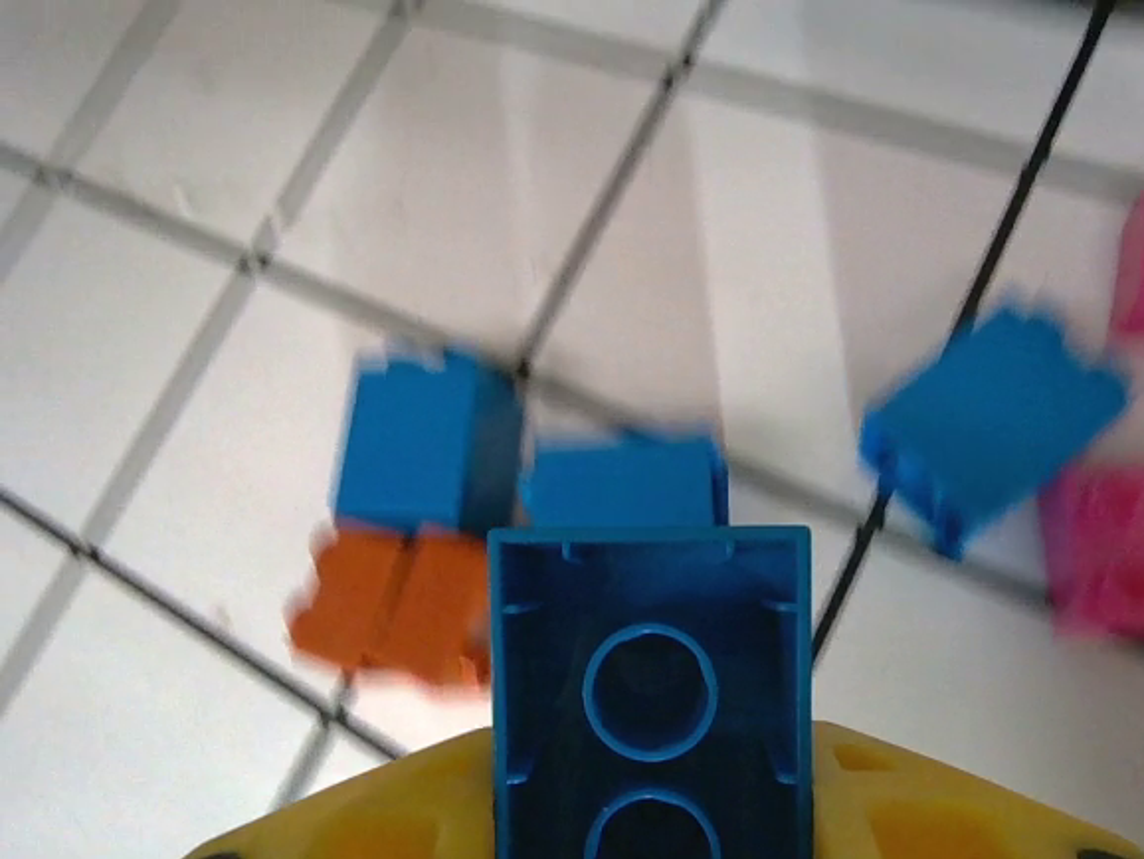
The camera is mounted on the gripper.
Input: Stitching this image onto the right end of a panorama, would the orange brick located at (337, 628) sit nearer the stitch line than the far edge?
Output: yes
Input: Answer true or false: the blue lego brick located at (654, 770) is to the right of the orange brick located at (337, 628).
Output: true
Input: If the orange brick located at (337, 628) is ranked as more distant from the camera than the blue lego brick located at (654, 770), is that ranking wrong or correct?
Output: correct
